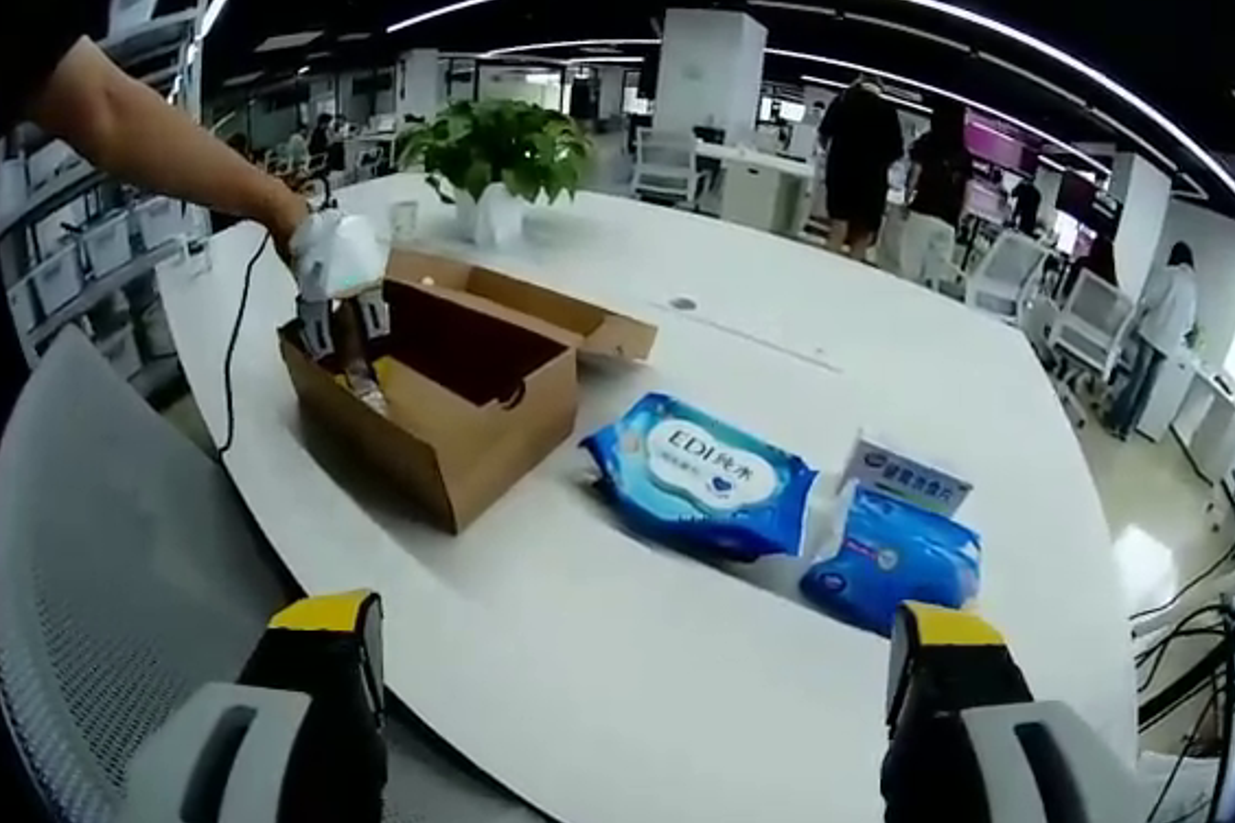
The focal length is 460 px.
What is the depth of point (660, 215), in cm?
117.3
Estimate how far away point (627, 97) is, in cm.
515.8
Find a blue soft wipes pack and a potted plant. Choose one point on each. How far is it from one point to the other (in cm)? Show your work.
Blue soft wipes pack: at (690, 480), depth: about 34.5 cm
Potted plant: at (506, 154), depth: about 74.6 cm
Offset across the image: about 56.9 cm
Depth offset = 74.6 - 34.5 = 40.1 cm
Distance = sqrt(offset across the image^2 + depth offset^2) = sqrt(56.9^2 + 40.1^2) = 69.6 cm
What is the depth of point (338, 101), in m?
4.384
